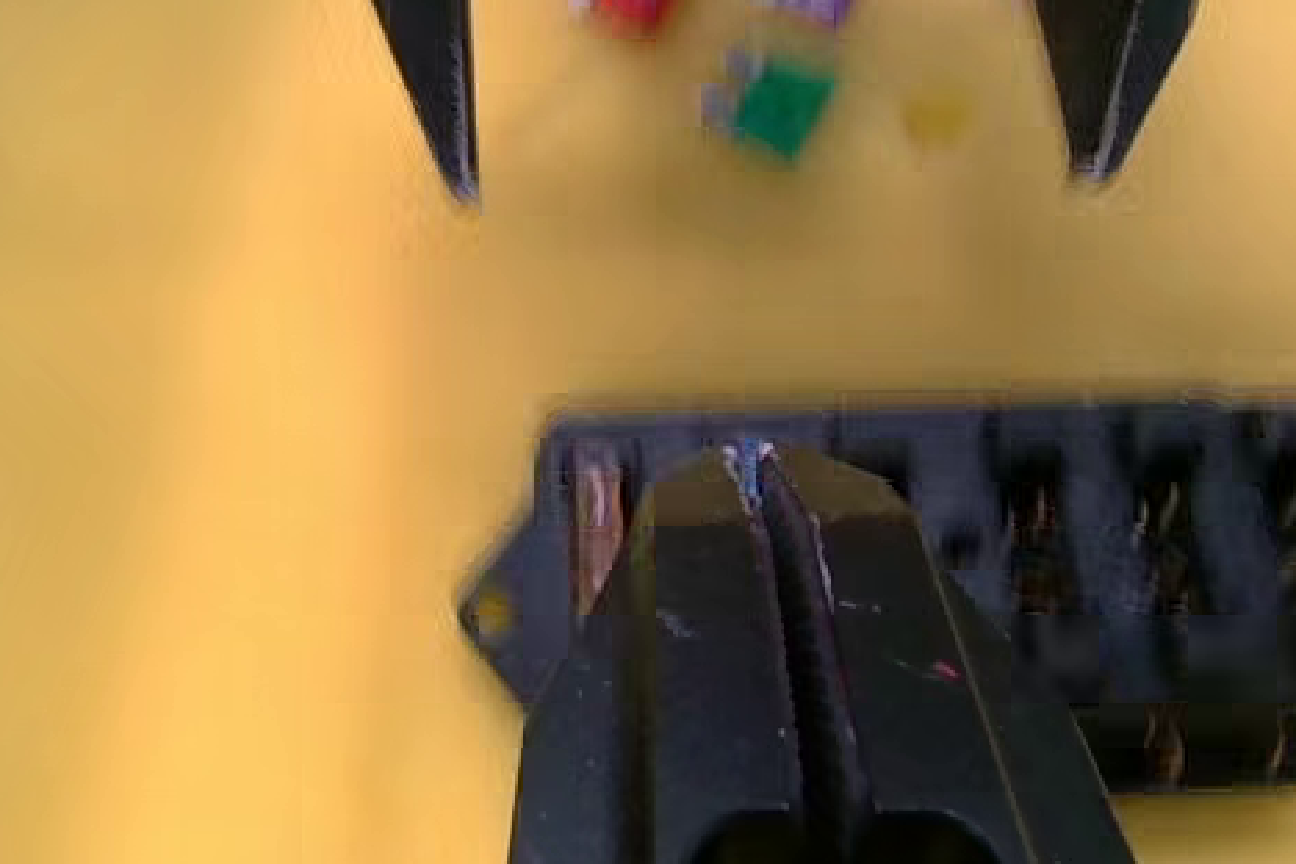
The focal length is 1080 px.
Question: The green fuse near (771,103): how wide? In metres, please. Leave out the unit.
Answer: 0.016

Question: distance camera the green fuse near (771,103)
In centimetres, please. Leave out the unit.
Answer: 17.4

